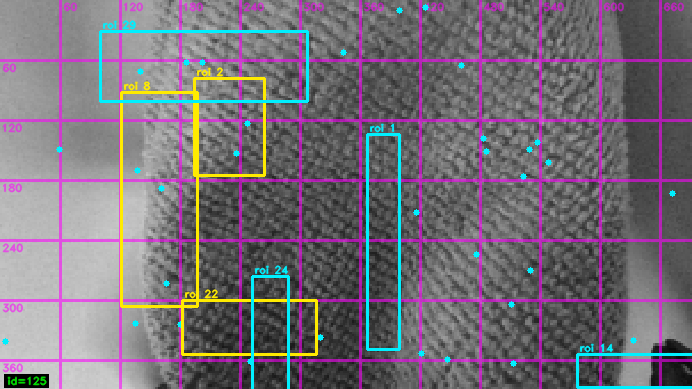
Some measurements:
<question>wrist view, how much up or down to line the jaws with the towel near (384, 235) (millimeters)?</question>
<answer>Approximately 31 millimetres up.</answer>
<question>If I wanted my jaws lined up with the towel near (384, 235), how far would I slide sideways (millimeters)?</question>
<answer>Around 10 millimetres to the left.</answer>
